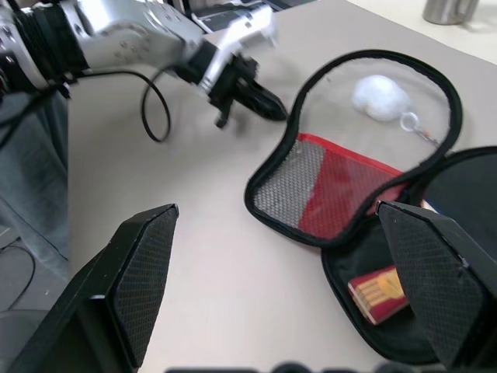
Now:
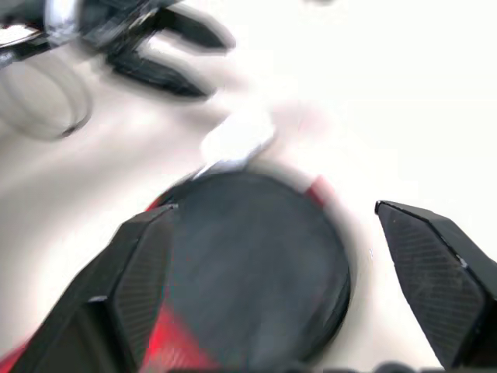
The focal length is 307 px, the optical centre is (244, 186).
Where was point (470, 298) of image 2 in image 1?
on the gripper
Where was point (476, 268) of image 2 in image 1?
on the gripper
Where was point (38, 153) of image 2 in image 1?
[138, 147]
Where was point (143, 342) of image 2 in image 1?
on the gripper
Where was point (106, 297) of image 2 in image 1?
on the gripper
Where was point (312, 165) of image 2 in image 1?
hidden
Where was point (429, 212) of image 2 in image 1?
on the gripper
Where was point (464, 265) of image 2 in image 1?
on the gripper
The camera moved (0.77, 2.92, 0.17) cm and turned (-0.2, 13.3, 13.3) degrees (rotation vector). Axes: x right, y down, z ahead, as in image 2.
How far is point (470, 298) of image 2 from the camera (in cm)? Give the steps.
Match in image 1: it moves with the camera, so can't triangulate
Depth by eye ~ 6.2 cm
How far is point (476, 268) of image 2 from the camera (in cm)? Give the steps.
Match in image 1: it moves with the camera, so can't triangulate
Depth by eye ~ 6.2 cm
